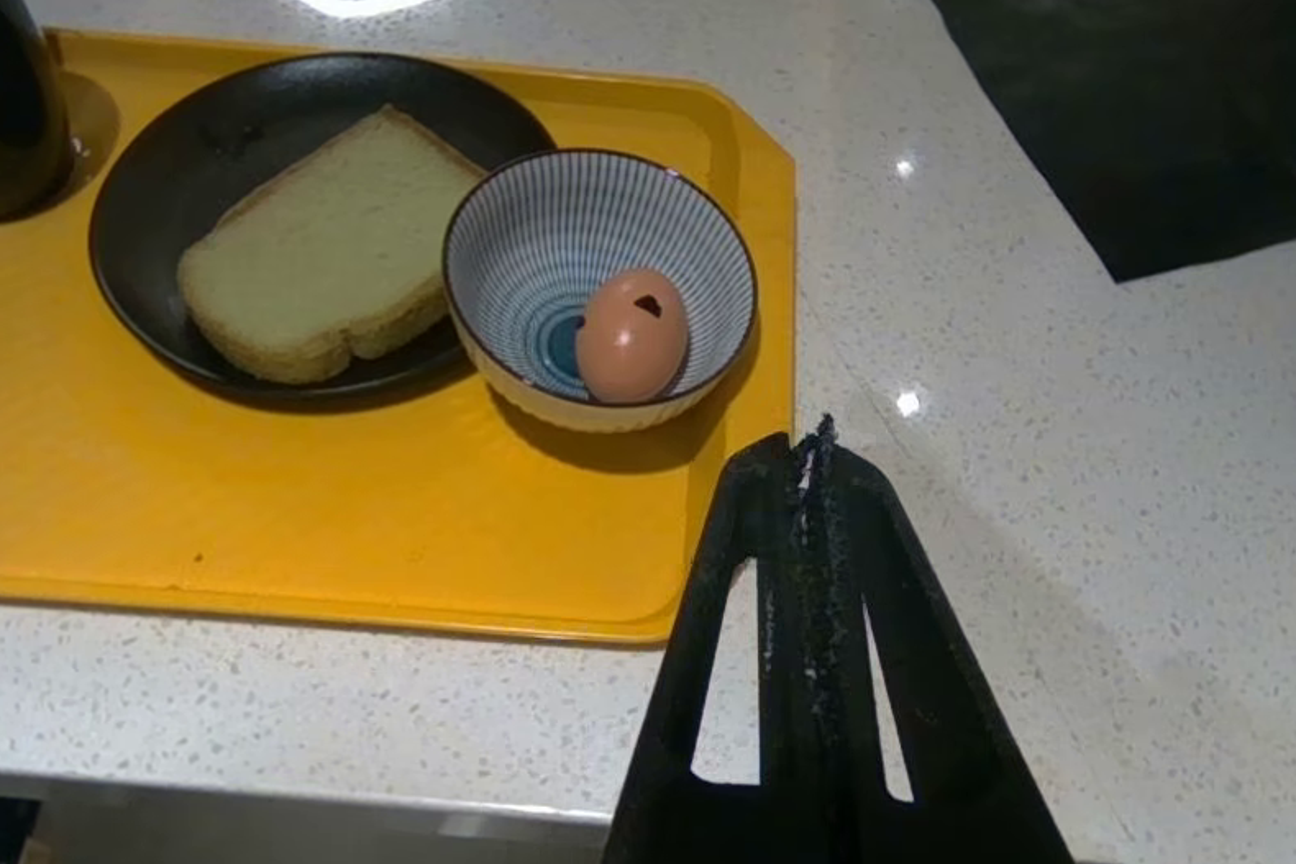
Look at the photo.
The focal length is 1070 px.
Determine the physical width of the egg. about 4.1 cm
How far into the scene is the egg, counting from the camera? about 38.4 cm
